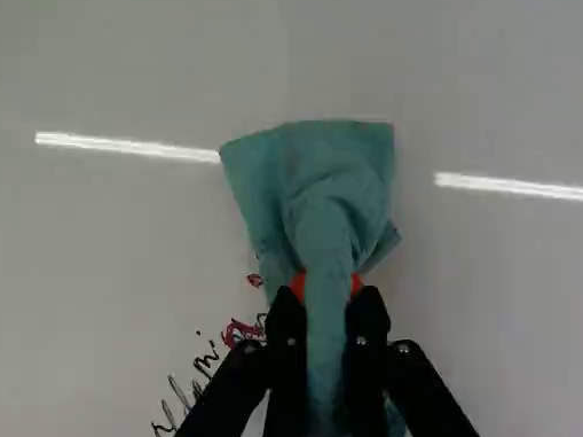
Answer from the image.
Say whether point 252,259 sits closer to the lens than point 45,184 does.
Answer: yes
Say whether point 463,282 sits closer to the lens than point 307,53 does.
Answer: yes
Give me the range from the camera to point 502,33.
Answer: 23.0cm
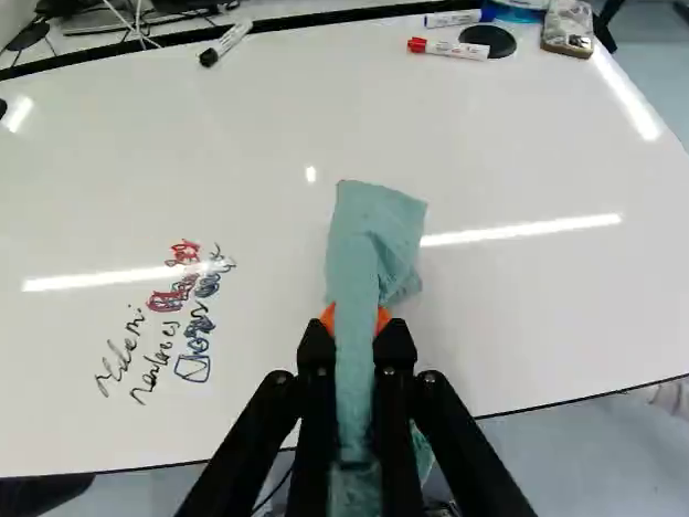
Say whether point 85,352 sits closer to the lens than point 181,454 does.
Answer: no
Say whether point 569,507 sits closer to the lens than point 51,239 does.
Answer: no
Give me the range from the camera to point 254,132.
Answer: 36.3cm
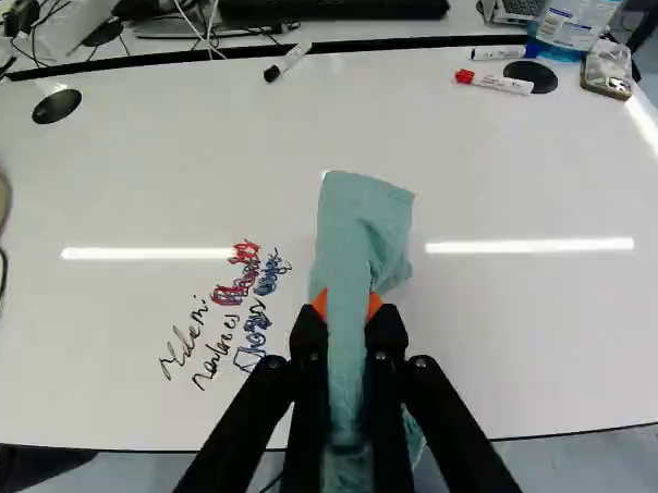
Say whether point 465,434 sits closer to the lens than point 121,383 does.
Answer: yes
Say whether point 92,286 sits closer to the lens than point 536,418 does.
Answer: no
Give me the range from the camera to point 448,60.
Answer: 45.5cm
